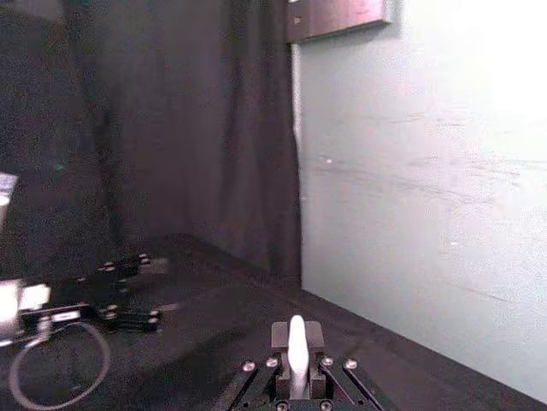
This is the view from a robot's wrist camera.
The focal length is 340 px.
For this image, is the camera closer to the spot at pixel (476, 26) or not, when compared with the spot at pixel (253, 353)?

no

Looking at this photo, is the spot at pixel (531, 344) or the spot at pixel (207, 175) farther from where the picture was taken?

the spot at pixel (207, 175)

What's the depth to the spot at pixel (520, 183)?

58.8 cm

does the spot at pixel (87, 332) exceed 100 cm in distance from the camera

no

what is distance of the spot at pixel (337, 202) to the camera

89.2 cm

